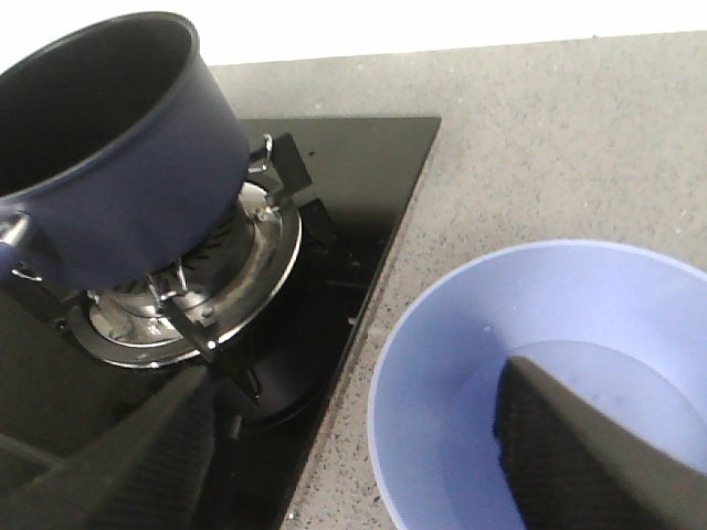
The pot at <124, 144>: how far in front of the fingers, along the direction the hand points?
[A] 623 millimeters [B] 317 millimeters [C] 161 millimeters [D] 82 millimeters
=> [C] 161 millimeters
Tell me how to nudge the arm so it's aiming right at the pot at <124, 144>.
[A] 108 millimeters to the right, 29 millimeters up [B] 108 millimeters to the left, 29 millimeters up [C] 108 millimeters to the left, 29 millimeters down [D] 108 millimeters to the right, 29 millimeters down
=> [B] 108 millimeters to the left, 29 millimeters up
